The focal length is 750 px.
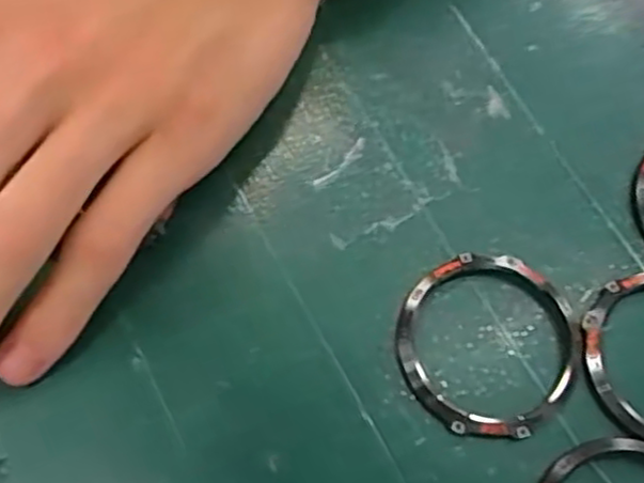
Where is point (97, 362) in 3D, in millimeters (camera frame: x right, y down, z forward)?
(-59, 32, 193)

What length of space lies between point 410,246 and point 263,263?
41 millimetres

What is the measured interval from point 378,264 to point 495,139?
0.053 meters

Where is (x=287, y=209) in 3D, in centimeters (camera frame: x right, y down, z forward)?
(-1.0, -0.9, 21.1)

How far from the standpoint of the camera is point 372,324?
0.199m

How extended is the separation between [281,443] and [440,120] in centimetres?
10.3

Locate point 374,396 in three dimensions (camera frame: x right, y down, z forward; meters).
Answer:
(0.013, 0.040, 0.192)

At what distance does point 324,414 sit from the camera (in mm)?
190

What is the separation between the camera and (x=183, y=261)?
0.201 m

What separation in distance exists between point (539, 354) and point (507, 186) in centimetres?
4.9

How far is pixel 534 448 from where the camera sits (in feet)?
0.619

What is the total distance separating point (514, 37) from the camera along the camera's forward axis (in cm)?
23.4

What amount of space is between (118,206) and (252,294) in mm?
43

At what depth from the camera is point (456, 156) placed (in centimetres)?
21.8

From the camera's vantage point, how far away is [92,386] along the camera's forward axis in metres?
0.191

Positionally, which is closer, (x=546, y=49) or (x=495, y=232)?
(x=495, y=232)

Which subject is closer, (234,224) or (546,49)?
(234,224)

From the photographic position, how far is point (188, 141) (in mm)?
188

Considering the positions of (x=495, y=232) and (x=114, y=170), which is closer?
(x=114, y=170)

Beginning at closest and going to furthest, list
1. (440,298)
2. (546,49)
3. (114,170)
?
(114,170) → (440,298) → (546,49)

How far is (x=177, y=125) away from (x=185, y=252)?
0.118 ft

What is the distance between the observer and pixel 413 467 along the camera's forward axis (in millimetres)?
187

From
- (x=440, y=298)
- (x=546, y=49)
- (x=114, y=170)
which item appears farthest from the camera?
(x=546, y=49)
